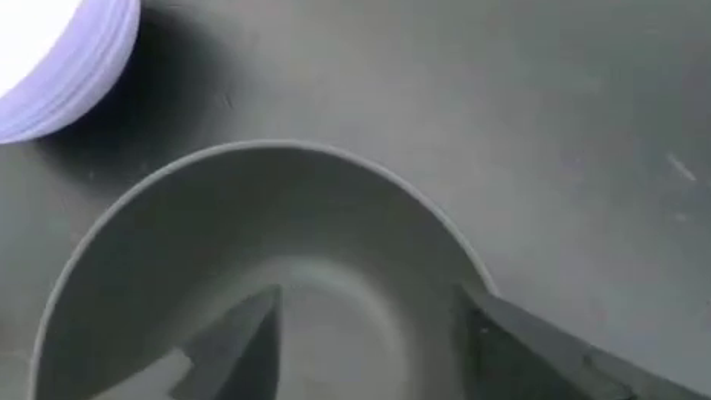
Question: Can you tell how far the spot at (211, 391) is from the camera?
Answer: About 59 millimetres

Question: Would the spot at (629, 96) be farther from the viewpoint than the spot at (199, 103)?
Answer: No

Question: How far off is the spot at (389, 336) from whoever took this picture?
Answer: About 203 millimetres

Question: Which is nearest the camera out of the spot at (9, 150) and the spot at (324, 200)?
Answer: The spot at (324, 200)

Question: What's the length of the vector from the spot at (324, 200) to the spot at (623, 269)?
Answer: About 117 millimetres

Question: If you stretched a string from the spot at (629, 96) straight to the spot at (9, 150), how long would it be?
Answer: About 311 millimetres

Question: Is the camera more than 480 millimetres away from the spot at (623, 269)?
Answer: No

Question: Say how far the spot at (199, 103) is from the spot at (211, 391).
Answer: About 215 millimetres

